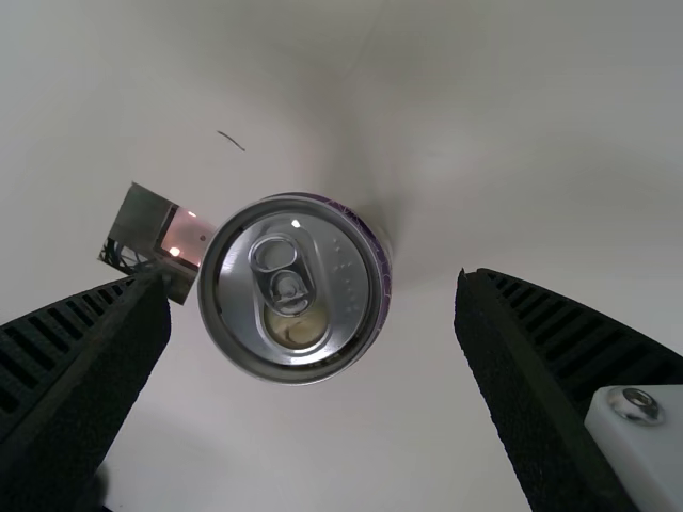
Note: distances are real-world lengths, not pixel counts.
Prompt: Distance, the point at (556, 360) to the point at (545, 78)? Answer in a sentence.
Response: The distance is about 22.5 cm.

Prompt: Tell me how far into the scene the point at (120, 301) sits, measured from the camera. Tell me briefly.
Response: Somewhere near 9.6 cm.

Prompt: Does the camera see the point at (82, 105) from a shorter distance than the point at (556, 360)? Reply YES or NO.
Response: NO

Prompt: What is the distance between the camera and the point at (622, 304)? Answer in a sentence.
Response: It's about 24.9 cm away.

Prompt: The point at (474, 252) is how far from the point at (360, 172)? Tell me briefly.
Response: ~8.6 cm

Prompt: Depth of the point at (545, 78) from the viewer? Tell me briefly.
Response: Around 24.7 cm.

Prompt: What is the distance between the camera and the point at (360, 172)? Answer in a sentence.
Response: Its depth is about 26.3 cm.

